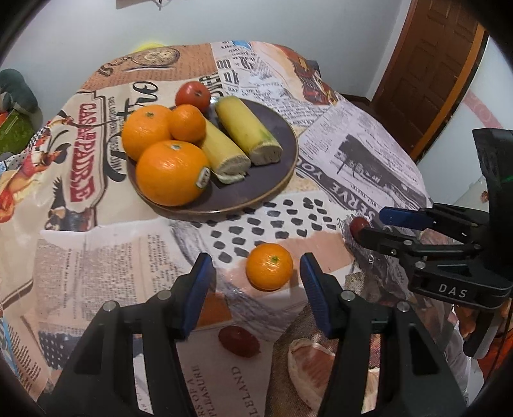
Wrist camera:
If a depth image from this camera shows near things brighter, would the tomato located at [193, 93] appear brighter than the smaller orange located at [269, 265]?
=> no
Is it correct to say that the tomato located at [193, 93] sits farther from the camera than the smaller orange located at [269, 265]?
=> yes
